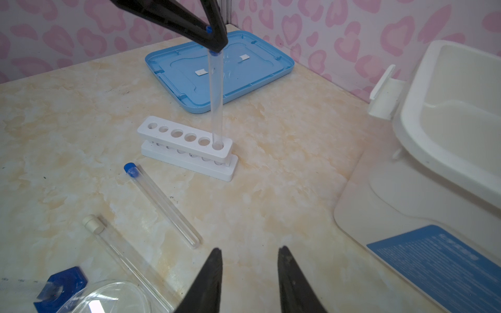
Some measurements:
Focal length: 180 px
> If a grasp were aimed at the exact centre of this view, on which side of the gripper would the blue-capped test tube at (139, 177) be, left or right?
left
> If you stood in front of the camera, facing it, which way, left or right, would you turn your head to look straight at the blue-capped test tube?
right
